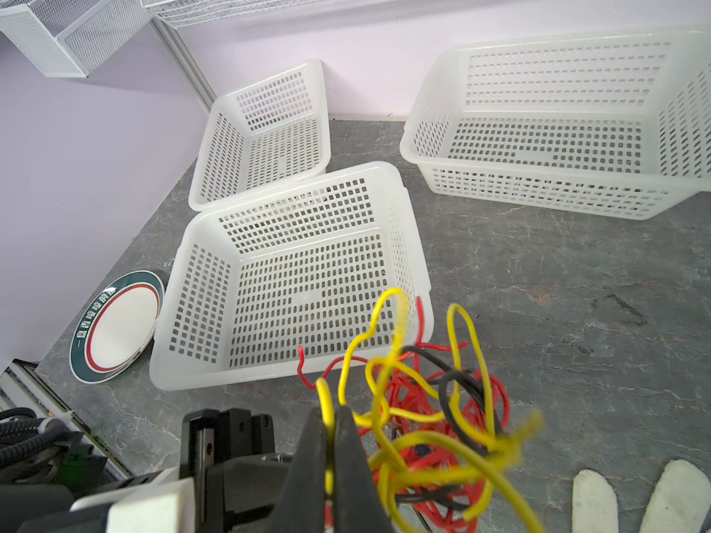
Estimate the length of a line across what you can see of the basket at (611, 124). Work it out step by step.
True size ~ 25.5 cm
Opposite edges: (572, 36), (585, 212)
Size in pixels = sqrt((585 - 572)**2 + (212 - 36)**2) = 176 px
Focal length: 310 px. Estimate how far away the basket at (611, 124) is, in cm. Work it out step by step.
Depth = focal length * true size / size in pixels = 310 * 25.5 / 176 = 44.9 cm
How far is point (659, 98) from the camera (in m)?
0.44
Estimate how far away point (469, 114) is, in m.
0.57
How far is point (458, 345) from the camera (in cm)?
37.0
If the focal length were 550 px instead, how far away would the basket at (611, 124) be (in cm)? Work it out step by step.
Depth = focal length * true size / size in pixels = 550 * 25.5 / 176 = 79.7 cm
